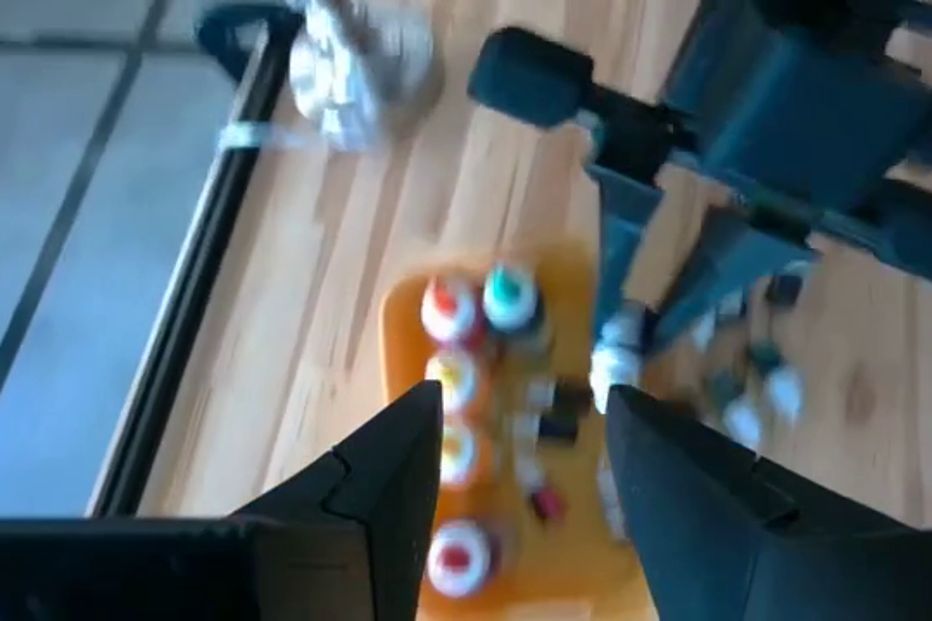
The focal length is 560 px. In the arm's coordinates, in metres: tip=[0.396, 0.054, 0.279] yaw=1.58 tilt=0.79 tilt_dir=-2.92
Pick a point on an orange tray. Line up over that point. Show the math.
Orange tray: pixel (570, 577)
Where the gripper would land: (590, 514)
Error right in the image ≈ -0.014 m
Error up in the image ≈ -0.036 m
Image right, in the arm's axes = (cos(yaw), sin(yaw)) = (cos(1.58), sin(1.58)) = (-0.009, 1.000)
Image up, in the arm's axes = (-sin(yaw), cos(yaw)) = (-1.000, -0.009)
Move = error right * image right + error up * image up = -0.014 * (-0.009, 1.000) + (-0.036) * (-1.000, -0.009) = (0.036, -0.014) m
Goal = tip + move = (0.396, 0.054) + (0.036, -0.014) = (0.432, 0.040) m
Length of the move = sqrt(0.036^2 + (-0.014)^2) = 0.039 m
Already lined up (within 0.02 m)? 0.039 >= 0.02, so no
